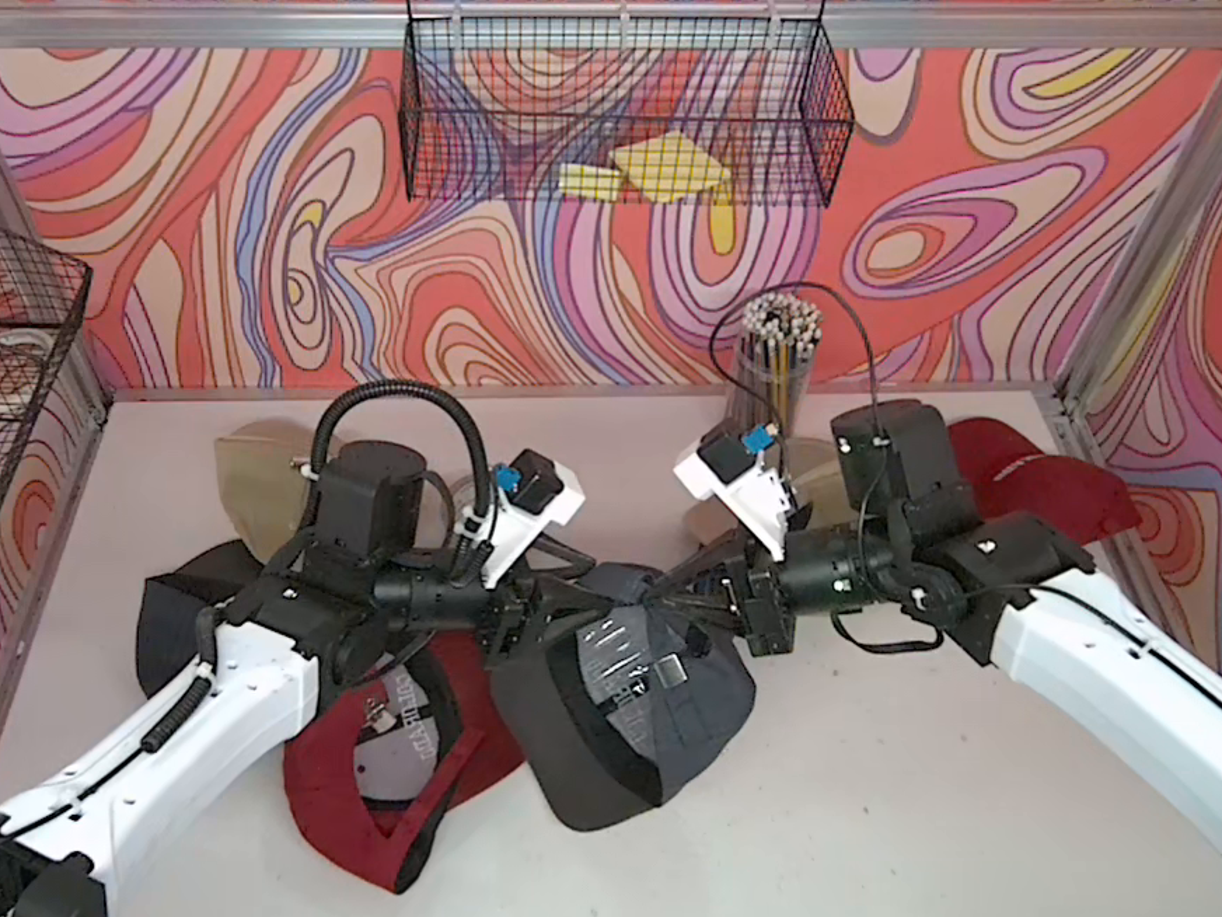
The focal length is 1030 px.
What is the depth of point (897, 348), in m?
1.25
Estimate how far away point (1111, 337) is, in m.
1.19
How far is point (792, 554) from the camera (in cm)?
67.4
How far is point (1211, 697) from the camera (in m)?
0.49
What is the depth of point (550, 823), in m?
0.90
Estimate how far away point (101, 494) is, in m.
1.18
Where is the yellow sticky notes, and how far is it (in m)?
(666, 166), 0.925 m
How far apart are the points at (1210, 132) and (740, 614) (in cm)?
72.7
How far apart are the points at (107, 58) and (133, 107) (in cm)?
4.9
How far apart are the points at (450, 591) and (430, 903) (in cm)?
33.5
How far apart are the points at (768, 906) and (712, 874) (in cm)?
5.2
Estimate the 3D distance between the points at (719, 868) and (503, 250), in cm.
66.8
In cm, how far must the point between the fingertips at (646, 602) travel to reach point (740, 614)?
7.0
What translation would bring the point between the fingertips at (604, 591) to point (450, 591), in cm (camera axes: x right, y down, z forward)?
-10.8, -0.7, -7.0
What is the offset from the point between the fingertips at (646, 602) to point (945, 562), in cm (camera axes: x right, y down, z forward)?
15.2, -3.9, -15.6
